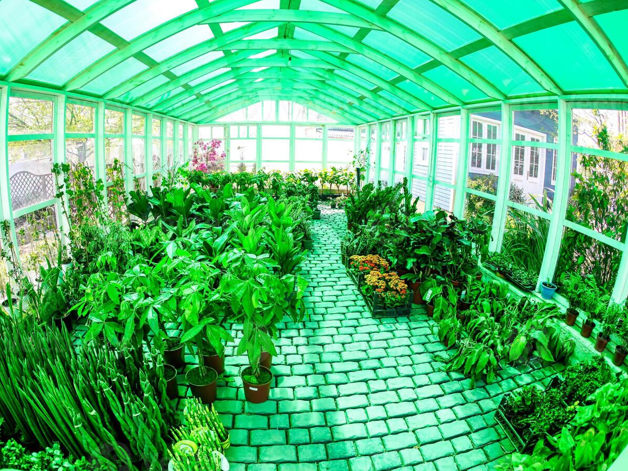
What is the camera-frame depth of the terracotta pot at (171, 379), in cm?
345.7
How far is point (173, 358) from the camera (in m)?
3.816
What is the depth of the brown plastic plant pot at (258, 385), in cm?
338.9
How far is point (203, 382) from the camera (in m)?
3.346
